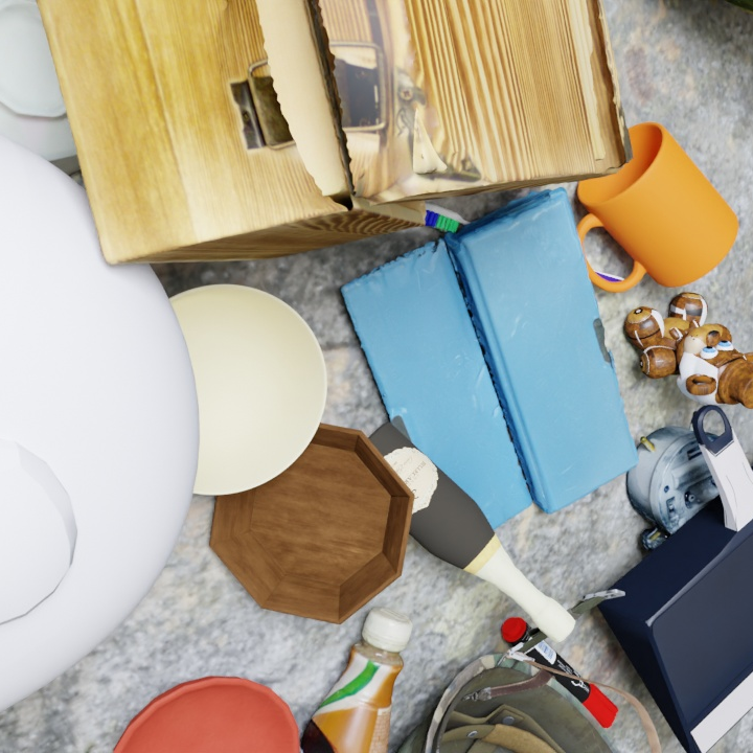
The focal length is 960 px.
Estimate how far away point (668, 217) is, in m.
0.664
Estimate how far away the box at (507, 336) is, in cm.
68.2
